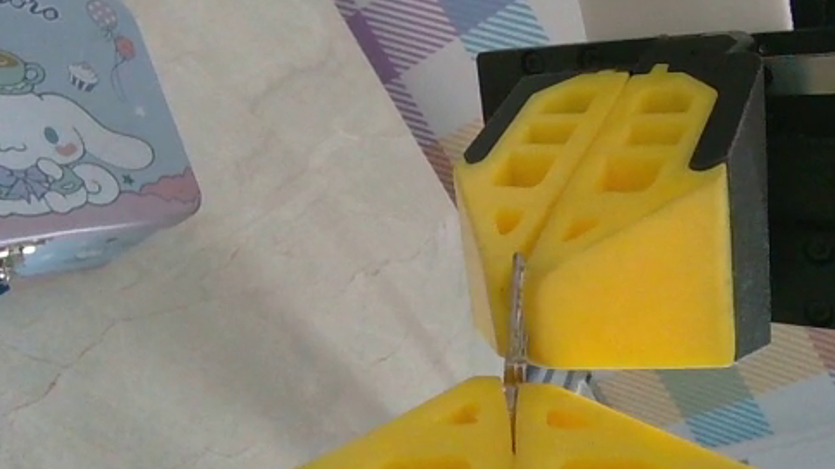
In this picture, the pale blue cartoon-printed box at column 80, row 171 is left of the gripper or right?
left
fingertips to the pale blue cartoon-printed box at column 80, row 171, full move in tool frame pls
left: 191 mm, down: 61 mm, forward: 199 mm
